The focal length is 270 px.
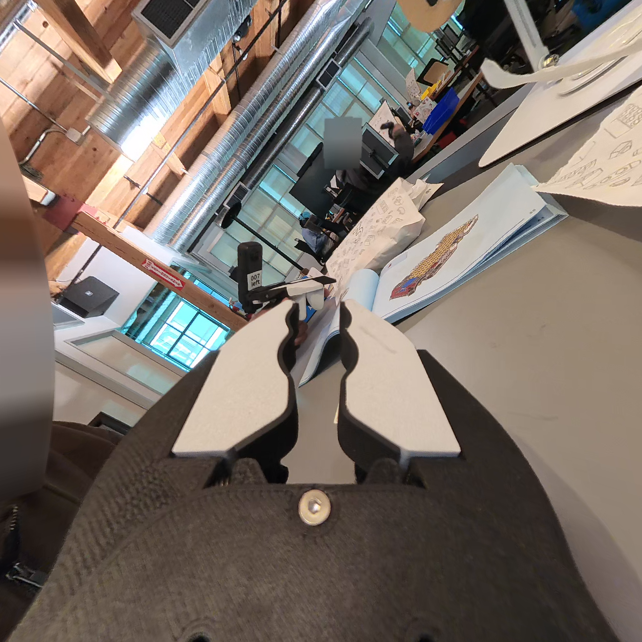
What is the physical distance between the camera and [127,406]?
2.87 metres

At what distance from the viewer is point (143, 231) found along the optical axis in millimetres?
4352

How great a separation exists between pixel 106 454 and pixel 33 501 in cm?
9.8

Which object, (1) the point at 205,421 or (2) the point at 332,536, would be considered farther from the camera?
(1) the point at 205,421

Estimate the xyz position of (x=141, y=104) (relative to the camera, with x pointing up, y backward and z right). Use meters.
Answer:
(1.750, -2.173, -1.450)

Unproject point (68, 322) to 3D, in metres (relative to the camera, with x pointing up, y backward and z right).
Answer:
(-0.014, -3.320, -3.118)

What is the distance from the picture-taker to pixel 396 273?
325mm

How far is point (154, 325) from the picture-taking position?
4.91 meters

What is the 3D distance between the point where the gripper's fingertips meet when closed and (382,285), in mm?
209

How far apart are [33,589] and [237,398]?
298 mm

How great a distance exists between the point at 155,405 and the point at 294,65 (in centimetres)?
624.9

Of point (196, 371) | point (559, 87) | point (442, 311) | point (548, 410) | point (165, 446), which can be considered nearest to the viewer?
point (165, 446)

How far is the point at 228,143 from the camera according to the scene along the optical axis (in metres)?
4.39

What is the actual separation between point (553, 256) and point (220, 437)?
20.6cm

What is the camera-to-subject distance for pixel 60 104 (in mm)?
2482

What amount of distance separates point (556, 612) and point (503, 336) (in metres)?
0.14

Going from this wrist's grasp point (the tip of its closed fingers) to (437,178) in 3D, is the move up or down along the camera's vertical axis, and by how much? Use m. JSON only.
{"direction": "up", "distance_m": 0.247}

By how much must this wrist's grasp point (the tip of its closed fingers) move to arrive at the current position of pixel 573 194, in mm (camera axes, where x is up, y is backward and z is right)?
(64, -9, 145)

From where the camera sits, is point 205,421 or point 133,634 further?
point 205,421

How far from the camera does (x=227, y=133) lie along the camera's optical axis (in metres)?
4.32

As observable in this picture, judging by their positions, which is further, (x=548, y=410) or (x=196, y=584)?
(x=548, y=410)

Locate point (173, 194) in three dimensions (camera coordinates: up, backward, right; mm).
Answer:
(2034, -4330, -2368)

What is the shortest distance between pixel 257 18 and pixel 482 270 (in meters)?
5.50

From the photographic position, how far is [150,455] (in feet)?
0.20

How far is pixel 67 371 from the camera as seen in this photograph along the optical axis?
275.3 cm

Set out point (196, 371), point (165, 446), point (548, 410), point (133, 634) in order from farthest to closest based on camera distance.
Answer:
point (548, 410) → point (196, 371) → point (165, 446) → point (133, 634)

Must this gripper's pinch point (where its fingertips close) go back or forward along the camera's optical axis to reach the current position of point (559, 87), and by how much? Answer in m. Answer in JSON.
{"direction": "forward", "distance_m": 0.129}
